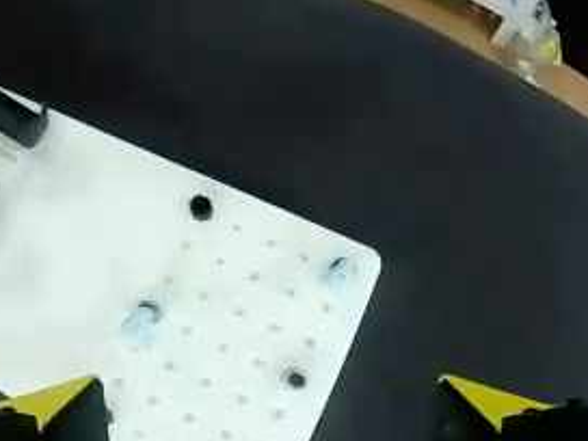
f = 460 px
What distance is the white board at (72, 262) from the camera at?
1: 487 mm 2: 225 mm 3: 716 mm 4: 331 mm
2

Along the viewing direction, how far away is point (109, 340)?
1: 116 mm 2: 215 mm 3: 63 mm
2

Check whether the distance from the camera to point (392, 275) exceeds 600 mm.
1: Yes 2: No
2

Determine whether point (180, 431) or point (563, 39) is closer to the camera.
1: point (563, 39) 2: point (180, 431)
2

How far off is point (480, 269) from whoever took this picture?
1: 1210 mm 2: 721 mm 3: 429 mm 4: 256 mm
4

